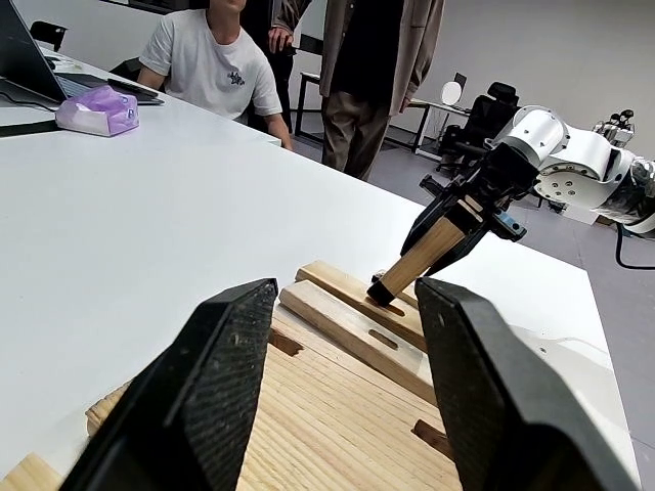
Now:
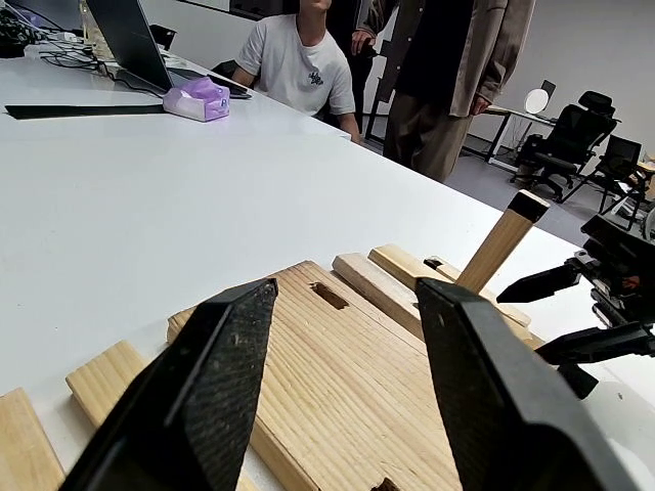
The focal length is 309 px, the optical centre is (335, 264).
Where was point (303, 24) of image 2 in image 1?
[215, 20]
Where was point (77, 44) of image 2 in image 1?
out of view
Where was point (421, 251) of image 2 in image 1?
[367, 263]
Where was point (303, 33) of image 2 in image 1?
[216, 30]
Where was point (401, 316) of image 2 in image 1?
[359, 348]
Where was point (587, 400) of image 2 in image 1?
hidden
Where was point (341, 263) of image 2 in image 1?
[289, 296]
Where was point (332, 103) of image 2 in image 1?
[256, 104]
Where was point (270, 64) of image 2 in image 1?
[182, 64]
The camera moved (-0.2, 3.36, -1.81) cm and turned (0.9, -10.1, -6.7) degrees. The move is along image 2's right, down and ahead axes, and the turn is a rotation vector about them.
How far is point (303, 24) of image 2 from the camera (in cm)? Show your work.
Match in image 1: (215, 20)
Lens distortion: small
Without the rotation = (215, 20) rotated by (-0.9, 10.1, 6.7) degrees = (302, 29)
Disparity in y = 29 - 24 = 5 px, too small to triangulate
Depth ≈ 107.9 cm
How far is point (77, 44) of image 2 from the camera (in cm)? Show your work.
Match in image 1: out of view, so can't triangulate
Depth ≈ 87.6 cm
